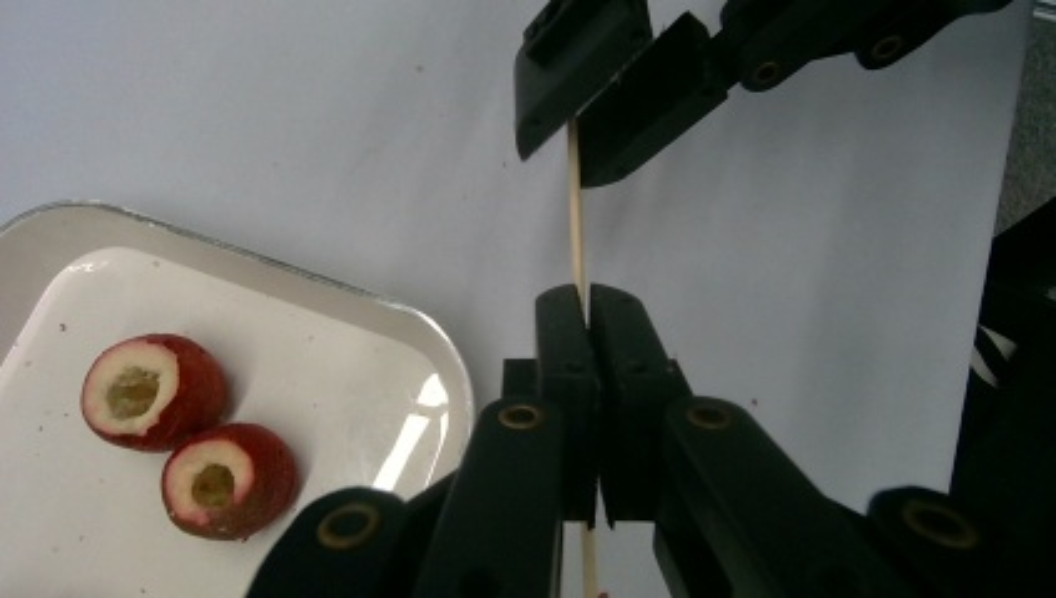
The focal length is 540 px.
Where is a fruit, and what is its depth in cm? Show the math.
Position in the image: (155, 389)
Edges: (153, 335), (153, 449)
Span in the image = 449 - 335 = 114 px
True span ~ 2.9 cm
Depth = focal length * true span / span in the image = 540 * 2.9 / 114 = 13.7 cm
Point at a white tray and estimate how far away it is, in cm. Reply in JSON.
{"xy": [347, 370], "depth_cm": 15.6}
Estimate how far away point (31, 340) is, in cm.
16.1
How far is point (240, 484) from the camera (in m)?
0.132
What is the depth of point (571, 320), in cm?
9.1
